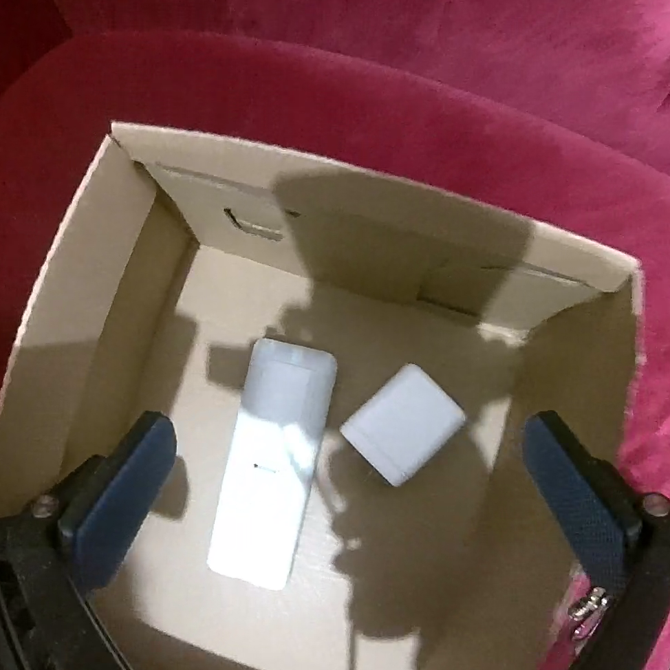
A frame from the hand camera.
The white plastic wall charger block @ (403, 425) width?
(A) 4.9 cm
(B) 9.5 cm
Answer: A
Out of the white plastic wall charger block @ (403, 425) and the cardboard box @ (193, 245), which one is the farther away?
(A) the white plastic wall charger block
(B) the cardboard box
Answer: B
What is the true 3D distance from the cardboard box @ (193, 245) to the white plastic wall charger block @ (403, 425)?
(A) 8.0 cm
(B) 32.5 cm
(C) 3.9 cm
(D) 16.1 cm
Answer: D
